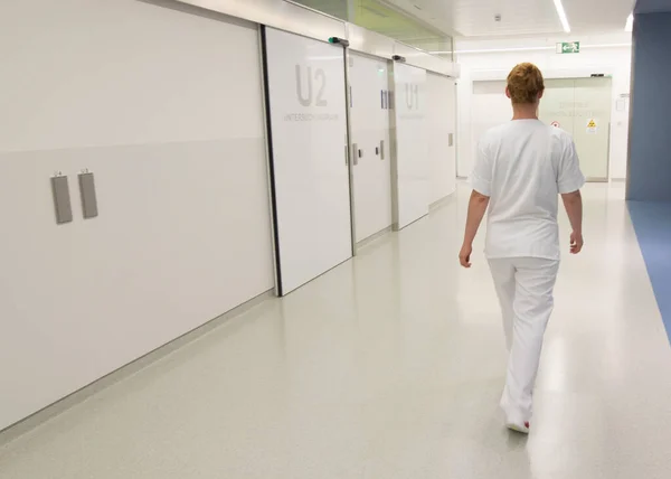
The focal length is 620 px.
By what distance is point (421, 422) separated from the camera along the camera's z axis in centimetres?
315

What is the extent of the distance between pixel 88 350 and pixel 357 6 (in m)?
5.51

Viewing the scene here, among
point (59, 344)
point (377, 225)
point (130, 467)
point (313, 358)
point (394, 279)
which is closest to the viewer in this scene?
point (130, 467)

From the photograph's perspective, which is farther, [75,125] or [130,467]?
[75,125]

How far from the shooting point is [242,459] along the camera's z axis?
286cm

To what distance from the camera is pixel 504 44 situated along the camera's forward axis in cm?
1405

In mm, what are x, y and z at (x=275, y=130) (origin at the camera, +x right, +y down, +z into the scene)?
(-517, -942, 5324)

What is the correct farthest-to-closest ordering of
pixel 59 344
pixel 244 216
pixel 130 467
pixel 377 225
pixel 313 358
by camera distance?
pixel 377 225, pixel 244 216, pixel 313 358, pixel 59 344, pixel 130 467

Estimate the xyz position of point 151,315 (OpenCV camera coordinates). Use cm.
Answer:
(-120, 49, 403)

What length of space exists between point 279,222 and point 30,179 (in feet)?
8.32

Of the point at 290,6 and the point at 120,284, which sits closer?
the point at 120,284

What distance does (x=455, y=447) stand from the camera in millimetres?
2895

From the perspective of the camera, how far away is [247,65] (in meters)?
5.00

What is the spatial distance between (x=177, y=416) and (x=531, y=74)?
2.52m

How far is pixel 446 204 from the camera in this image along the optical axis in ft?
37.2

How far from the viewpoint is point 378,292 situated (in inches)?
221

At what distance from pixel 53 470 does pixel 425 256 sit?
4.84m

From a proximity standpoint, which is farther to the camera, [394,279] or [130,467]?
[394,279]

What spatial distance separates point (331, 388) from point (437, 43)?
361 inches

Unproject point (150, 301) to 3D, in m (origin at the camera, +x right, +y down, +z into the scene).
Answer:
(-1.20, 0.40, 4.01)

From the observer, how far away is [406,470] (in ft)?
8.91

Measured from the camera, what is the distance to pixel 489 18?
10.2 meters

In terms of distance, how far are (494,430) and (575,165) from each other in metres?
1.34
